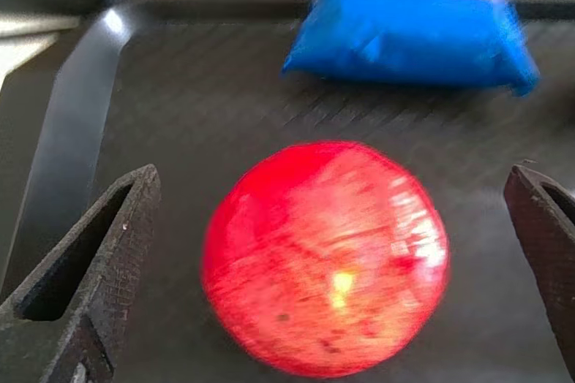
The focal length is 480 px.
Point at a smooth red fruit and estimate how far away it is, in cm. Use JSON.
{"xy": [328, 253], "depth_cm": 13.1}
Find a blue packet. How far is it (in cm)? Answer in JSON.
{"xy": [415, 25], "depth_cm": 20.5}
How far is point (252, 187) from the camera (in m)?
0.15
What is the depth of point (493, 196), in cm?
21.8
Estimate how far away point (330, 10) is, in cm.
21.2
